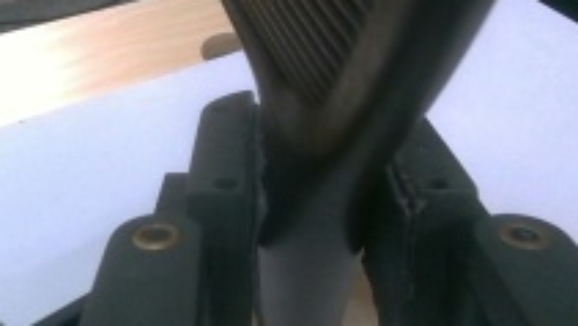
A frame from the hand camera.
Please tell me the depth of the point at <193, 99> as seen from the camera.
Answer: 314 mm
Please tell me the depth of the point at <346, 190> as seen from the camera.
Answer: 81 mm
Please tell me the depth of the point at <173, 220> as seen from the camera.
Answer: 73 mm
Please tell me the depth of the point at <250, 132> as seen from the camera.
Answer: 95 mm
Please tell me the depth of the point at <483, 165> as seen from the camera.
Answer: 324 mm
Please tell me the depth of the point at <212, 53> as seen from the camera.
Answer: 378 mm
